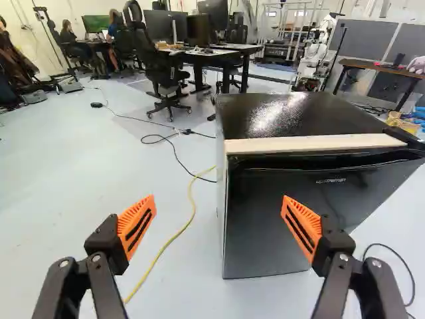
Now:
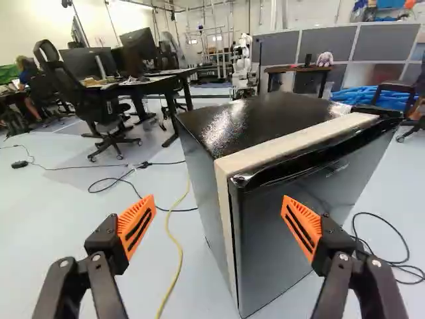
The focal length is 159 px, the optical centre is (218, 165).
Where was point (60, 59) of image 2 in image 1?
[143, 20]
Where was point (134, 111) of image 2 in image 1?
[193, 80]
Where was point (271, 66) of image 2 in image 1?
[351, 58]
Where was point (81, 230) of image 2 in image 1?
[128, 169]
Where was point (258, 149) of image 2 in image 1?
[265, 141]
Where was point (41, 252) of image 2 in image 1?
[98, 175]
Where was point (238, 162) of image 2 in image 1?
[242, 146]
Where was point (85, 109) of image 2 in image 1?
[153, 71]
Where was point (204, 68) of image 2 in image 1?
[274, 46]
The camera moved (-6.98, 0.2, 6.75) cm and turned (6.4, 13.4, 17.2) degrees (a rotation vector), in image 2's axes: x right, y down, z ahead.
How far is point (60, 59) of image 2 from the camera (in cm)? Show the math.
In image 1: (143, 20)
Lens distortion: too large to triangulate
Depth ≈ 130.7 cm
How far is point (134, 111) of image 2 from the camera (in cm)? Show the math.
In image 1: (193, 80)
Lens distortion: small
Corrected for the turn = (193, 80) rotated by (-6.4, -13.4, -17.2) degrees = (133, 112)
Shift in x = 133 − 134 = -1 px, too small to triangulate
Depth ≈ 351.1 cm
